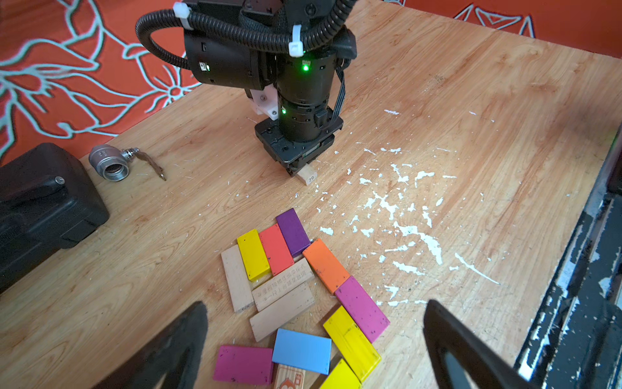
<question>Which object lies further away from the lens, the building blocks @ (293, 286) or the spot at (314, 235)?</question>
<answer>the spot at (314, 235)</answer>
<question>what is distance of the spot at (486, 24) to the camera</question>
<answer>612 mm</answer>
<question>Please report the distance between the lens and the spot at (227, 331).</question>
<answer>262 mm</answer>
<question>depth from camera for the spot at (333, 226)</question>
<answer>311 mm</answer>
